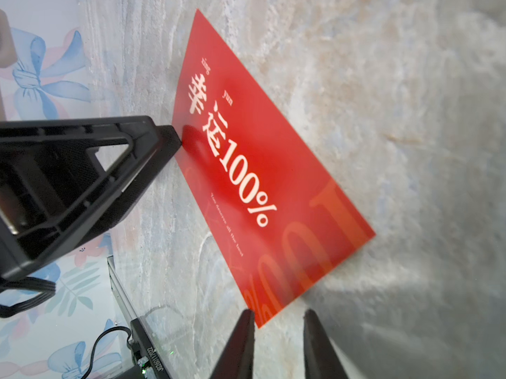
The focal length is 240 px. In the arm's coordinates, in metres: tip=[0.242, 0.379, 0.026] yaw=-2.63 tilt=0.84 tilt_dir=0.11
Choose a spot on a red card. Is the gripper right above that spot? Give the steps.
Red card: at (287, 225)
Going straight down, the gripper lands at: (305, 307)
Error right in the picture ≈ -0.010 m
Error up in the picture ≈ 0.033 m
Picture right, in the arm's axes = (cos(yaw), sin(yaw)) = (cos(-2.63), sin(-2.63)) = (-0.872, -0.490)
Picture up, in the arm's axes = (-sin(yaw), cos(yaw)) = (0.490, -0.872)
Move = error right × picture right + error up × picture up = -0.010 × (-0.872, -0.490) + 0.033 × (0.490, -0.872) = (0.025, -0.024) m
New position = tip + move = (0.242, 0.379) + (0.025, -0.024) = (0.267, 0.355) m
Length of the move = √(0.025² + (-0.024)²) = 0.035 m
Lined up (within 0.02 m)? 0.035 ≥ 0.02, so no
